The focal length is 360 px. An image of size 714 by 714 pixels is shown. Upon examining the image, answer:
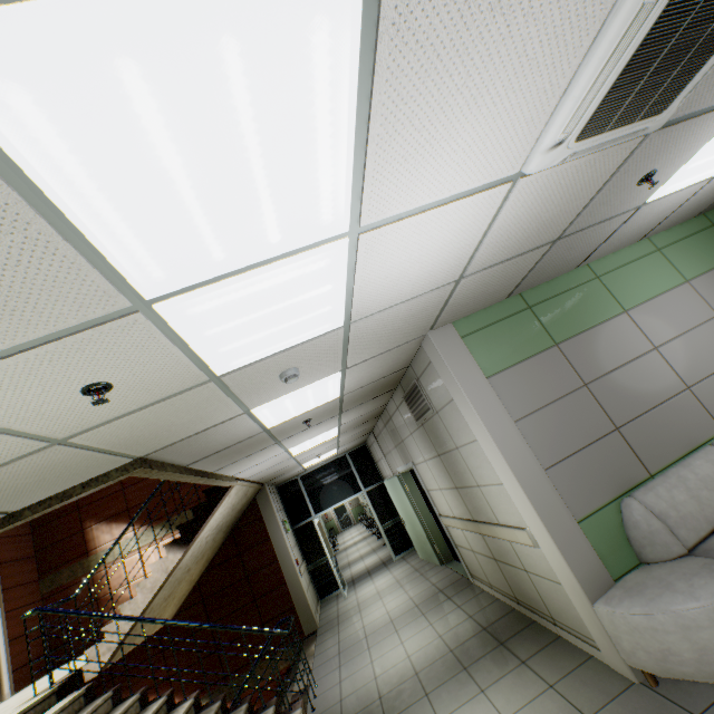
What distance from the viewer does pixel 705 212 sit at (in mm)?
4699

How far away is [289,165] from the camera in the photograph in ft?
4.08

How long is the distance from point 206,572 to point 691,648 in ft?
27.7

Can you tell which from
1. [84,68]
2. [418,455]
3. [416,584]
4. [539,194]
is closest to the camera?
[84,68]

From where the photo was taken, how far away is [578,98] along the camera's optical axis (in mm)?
1554

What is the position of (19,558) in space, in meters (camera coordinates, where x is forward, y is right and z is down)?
(7.50, -7.09, 4.23)

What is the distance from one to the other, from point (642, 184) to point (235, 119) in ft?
10.6

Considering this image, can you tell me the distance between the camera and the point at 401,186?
1598mm

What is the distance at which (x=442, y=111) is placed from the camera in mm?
1334

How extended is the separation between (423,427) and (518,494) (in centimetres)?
203

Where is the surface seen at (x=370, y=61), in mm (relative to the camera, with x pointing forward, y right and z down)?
(1073, 42, -887)

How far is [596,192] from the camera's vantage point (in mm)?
2617

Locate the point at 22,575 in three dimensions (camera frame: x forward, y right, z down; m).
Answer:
(7.42, -6.94, 4.53)

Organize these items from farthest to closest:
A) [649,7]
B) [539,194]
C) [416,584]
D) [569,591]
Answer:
[416,584]
[569,591]
[539,194]
[649,7]

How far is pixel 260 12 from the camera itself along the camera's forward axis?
845 millimetres

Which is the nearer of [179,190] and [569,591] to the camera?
[179,190]

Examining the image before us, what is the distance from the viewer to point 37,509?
2.98m

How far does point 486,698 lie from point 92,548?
863 centimetres

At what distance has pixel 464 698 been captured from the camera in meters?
3.53

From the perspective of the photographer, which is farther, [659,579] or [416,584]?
[416,584]

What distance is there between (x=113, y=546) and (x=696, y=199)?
365 inches

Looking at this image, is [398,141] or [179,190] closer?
[179,190]

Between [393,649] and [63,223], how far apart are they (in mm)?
6365
